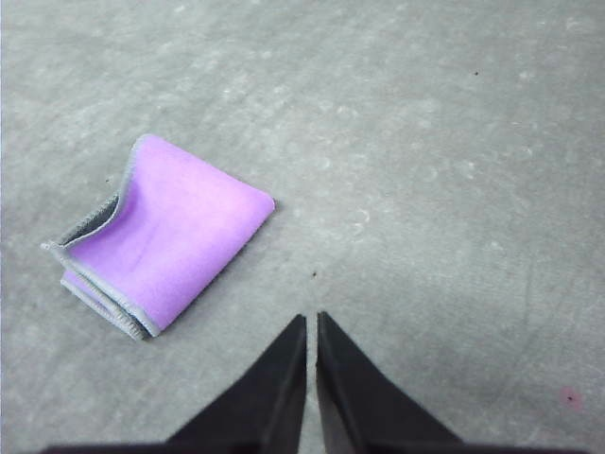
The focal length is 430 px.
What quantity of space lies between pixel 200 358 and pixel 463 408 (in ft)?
0.509

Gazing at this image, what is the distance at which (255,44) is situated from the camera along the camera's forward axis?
475 mm

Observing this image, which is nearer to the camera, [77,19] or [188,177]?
[188,177]

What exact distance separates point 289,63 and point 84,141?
8.56 inches

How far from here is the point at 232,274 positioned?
0.300m

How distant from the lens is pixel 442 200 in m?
0.310

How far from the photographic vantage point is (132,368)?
272mm

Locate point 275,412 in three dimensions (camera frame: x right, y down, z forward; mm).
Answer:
(-6, 32, 75)

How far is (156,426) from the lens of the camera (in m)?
0.248

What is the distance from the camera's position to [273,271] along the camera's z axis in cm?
29.6

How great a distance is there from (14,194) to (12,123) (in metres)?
0.119

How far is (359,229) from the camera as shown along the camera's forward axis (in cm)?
30.6

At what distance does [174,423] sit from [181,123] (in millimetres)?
273

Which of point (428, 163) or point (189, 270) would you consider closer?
point (189, 270)

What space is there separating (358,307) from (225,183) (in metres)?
0.133

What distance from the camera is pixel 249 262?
0.996 ft

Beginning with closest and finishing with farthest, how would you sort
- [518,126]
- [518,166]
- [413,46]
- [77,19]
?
1. [518,166]
2. [518,126]
3. [413,46]
4. [77,19]

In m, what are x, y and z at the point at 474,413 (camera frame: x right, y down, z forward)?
(0.086, 0.099, 0.226)

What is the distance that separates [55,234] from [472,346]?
0.326 meters

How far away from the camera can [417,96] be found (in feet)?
1.249

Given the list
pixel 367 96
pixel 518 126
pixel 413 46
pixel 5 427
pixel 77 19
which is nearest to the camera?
pixel 5 427

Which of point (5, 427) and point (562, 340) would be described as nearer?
point (562, 340)

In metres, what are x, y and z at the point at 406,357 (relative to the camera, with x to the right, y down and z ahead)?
(0.056, 0.076, 0.248)
